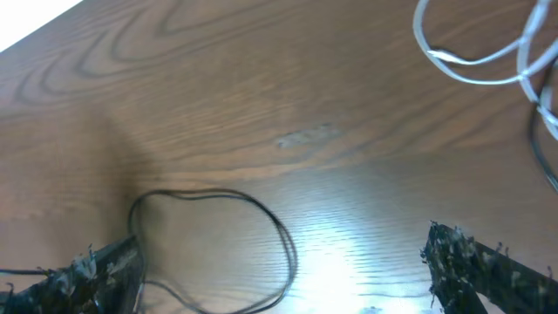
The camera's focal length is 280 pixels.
- please estimate depth for the point at [485, 188]
- 28.9 centimeters
- please estimate depth for the point at [197, 88]
- 40.9 centimeters
- please estimate depth for the point at [227, 145]
- 40.1 centimeters
- please estimate depth for the point at [90, 201]
- 53.2 centimeters
- please estimate depth for the point at [417, 269]
- 32.4 centimeters
- please estimate depth for the point at [395, 123]
- 31.5 centimeters
- Report the depth value at the point at [91, 158].
- 51.6 centimeters
